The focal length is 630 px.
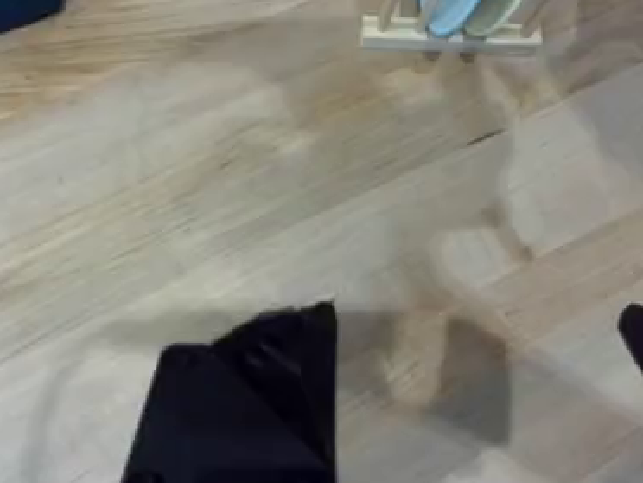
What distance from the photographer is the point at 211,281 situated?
39.3 centimetres

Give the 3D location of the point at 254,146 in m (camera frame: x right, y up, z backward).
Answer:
(-0.043, 0.062, -0.416)

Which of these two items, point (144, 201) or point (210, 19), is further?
point (210, 19)

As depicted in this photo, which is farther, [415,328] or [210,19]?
[210,19]

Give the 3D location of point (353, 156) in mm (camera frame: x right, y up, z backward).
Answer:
(22, 56, -423)

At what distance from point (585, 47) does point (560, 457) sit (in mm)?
291

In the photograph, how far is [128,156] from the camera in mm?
405

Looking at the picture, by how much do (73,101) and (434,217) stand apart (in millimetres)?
244

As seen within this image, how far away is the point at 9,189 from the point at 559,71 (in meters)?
0.378

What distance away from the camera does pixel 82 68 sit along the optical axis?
414 millimetres

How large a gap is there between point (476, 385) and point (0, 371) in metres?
0.287

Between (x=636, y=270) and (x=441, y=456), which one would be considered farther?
(x=636, y=270)

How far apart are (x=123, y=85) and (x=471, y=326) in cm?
27.3

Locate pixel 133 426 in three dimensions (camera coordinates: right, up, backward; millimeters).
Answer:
(-110, -109, -368)

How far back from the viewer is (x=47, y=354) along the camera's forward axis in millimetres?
372

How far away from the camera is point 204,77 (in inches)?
16.65

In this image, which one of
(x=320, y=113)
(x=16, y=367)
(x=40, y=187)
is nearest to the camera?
(x=16, y=367)

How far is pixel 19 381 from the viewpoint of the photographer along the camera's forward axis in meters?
0.367

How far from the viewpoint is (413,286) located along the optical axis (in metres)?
0.408

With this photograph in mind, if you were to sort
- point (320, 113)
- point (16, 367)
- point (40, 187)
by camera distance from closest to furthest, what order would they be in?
point (16, 367) → point (40, 187) → point (320, 113)

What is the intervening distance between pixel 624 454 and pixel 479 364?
11.2 centimetres

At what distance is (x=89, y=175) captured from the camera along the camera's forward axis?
39.9 centimetres

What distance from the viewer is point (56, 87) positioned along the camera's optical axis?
40.9 centimetres
